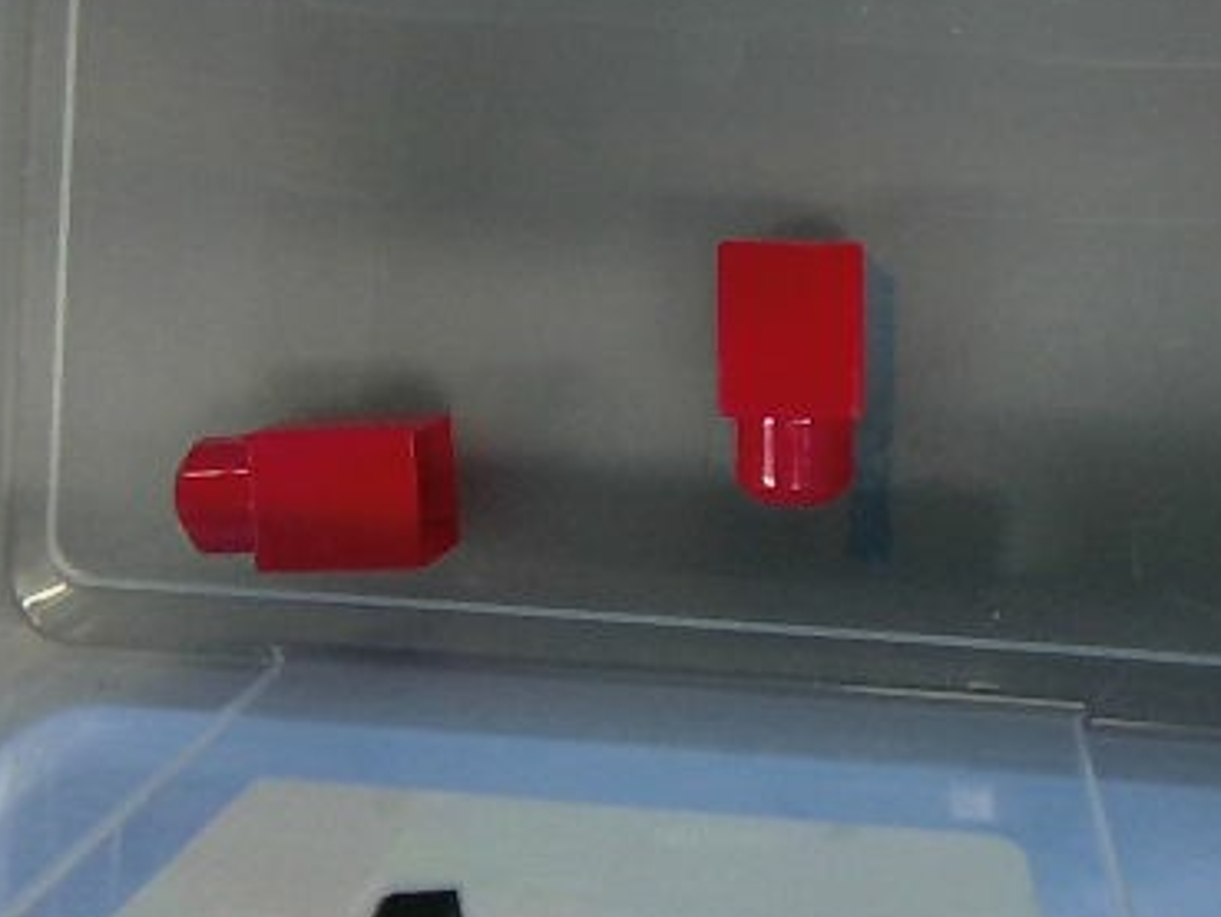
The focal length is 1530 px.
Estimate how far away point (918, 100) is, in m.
0.330
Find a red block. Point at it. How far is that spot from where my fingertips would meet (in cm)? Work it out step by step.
Where the fingertips would meet: pixel (941, 907), depth ≈ 16.0 cm
Red block: pixel (309, 498), depth ≈ 31.6 cm
Forward = object depth − fingertip depth = 31.6 − 16.0 = 15.6 cm
Right of the fingertips ≈ -11.9 cm
Down from the fingertips ≈ -2.8 cm
Total distance = √(forward² + right² + down²) = √(15.6² + (-11.9)² + (-2.8)²) = 19.8 cm
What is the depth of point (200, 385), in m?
0.339
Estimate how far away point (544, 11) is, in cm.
33.2
